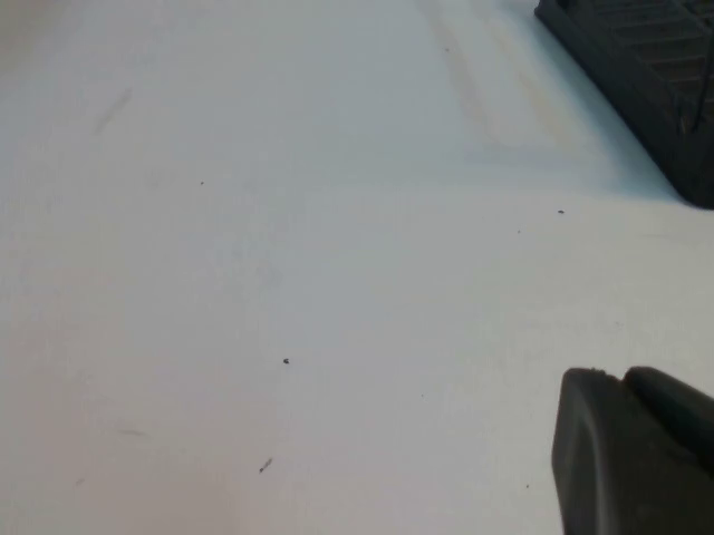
How far would I have to move to get from the bare table at (279,279) to the spot at (664,245) in a straight line? Roughly is fine. Say it as you would aloud.
one hundred eighty-nine millimetres
At what distance from the camera does the spot at (480,470) appear? Roughly is fine. Say it as you would aloud.
two hundred forty-six millimetres
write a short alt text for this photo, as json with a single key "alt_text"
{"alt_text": "a pale, speckled surface with a dark ribbed object at the top right and part of a dark gripper at the bottom right"}
Given 700 millimetres, is the bare table at (279,279) nearer the camera than that? Write 1 for yes and 0 for no.
1
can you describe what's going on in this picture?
it's mostly an empty, pale surface with a few small dark specks and faint smudges on it. a dark, ribbed object is partly visible in the top right corner, and what looks like a dark gripper finger pokes in at the bottom right.
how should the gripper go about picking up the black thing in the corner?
move the camera to get all of it in view first, since it's cut off by the edge and a good grip spot isn't clear yet.
